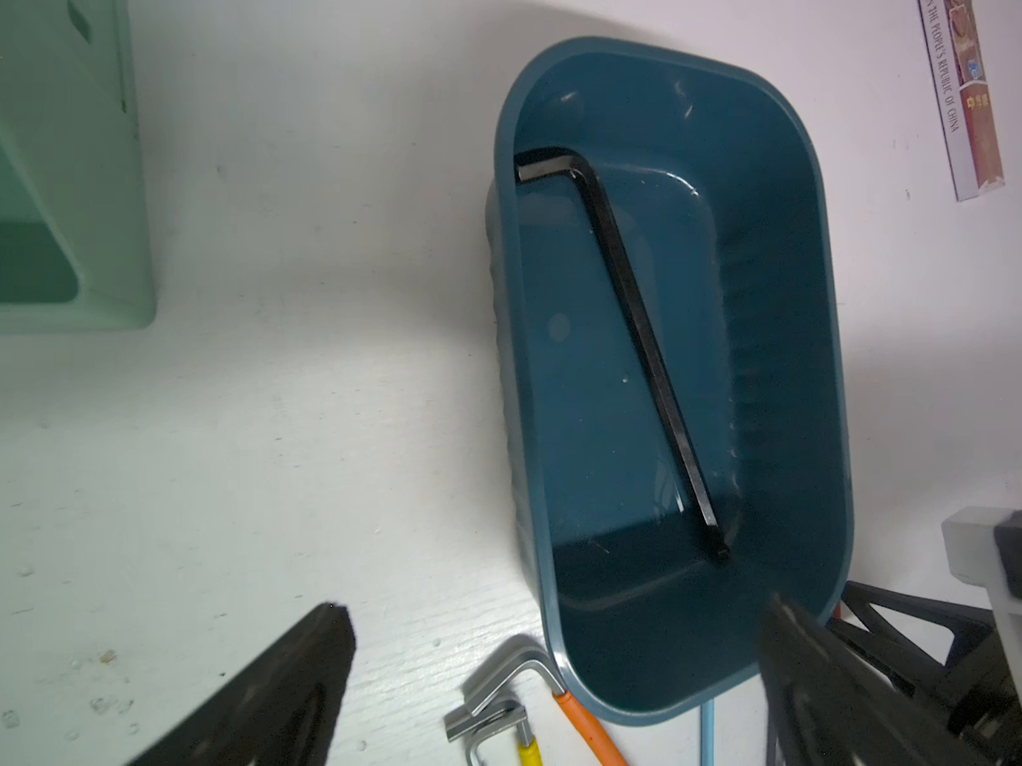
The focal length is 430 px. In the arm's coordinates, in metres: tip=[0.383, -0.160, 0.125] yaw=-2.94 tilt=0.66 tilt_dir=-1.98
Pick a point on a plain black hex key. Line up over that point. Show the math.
Plain black hex key: at (541, 163)
Where the gripper would land: (456, 505)
Gap right in the image: about 0.037 m
Gap up in the image: about 0.155 m
Image right, in the arm's axes = (cos(yaw), sin(yaw)) = (cos(-2.94), sin(-2.94)) = (-0.980, -0.200)
Image up, in the arm's axes = (-sin(yaw), cos(yaw)) = (0.200, -0.980)
Move = gap right * image right + gap up * image up = 0.037 * (-0.980, -0.200) + 0.155 * (0.200, -0.980) = (-0.005, -0.159) m
Goal = tip + move = (0.383, -0.160) + (-0.005, -0.159) = (0.378, -0.319) m
Distance to move = sqrt((-0.005)^2 + (-0.159)^2) = 0.159 m
Lined up already (within 0.02 m)? 0.159 >= 0.02, so no
